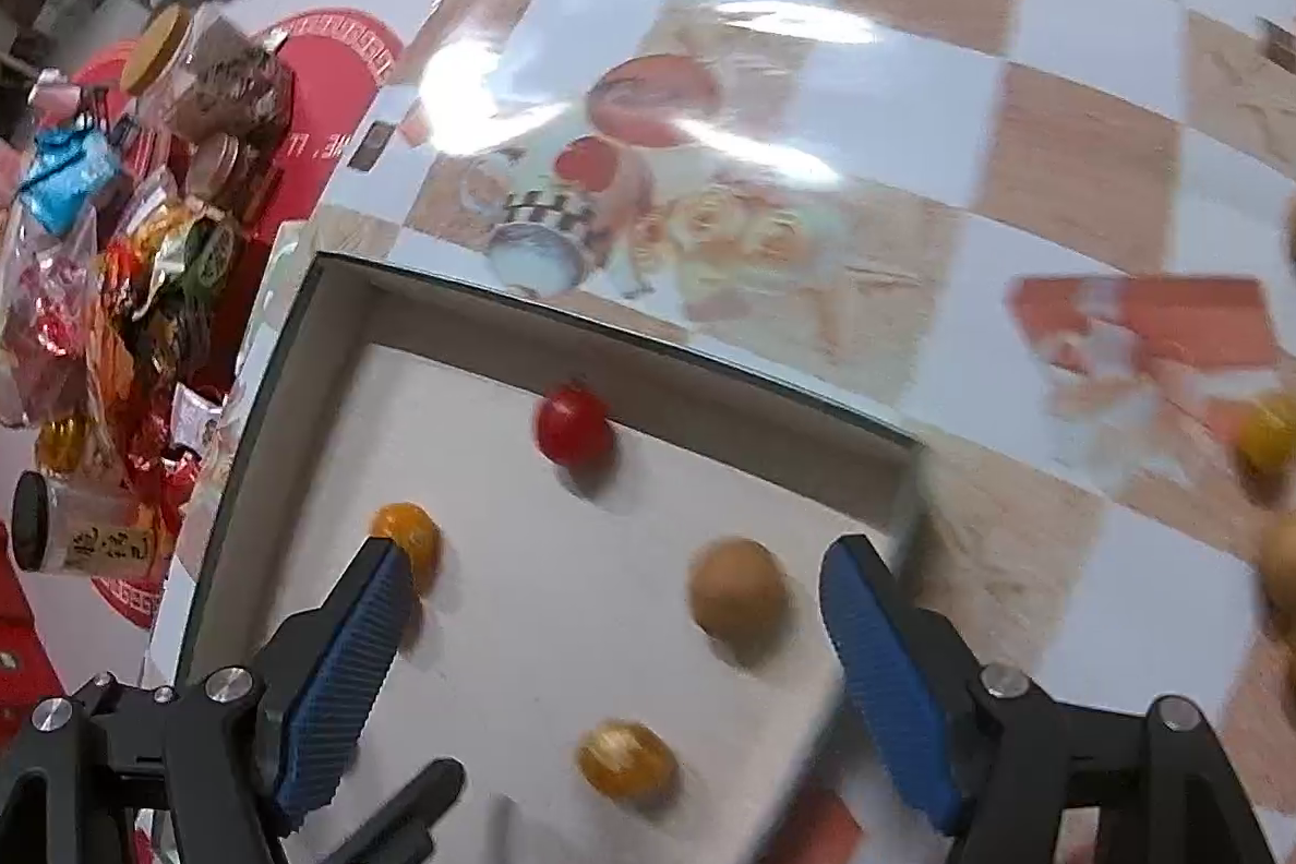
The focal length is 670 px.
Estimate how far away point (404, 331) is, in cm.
24.1
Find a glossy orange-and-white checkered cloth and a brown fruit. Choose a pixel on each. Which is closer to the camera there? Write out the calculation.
Glossy orange-and-white checkered cloth: at (958, 66), depth ≈ 18.5 cm
Brown fruit: at (736, 591), depth ≈ 15.4 cm
Comparison: 15.4 < 18.5
Answer: brown fruit
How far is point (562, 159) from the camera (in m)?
0.23
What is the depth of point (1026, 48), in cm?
17.6
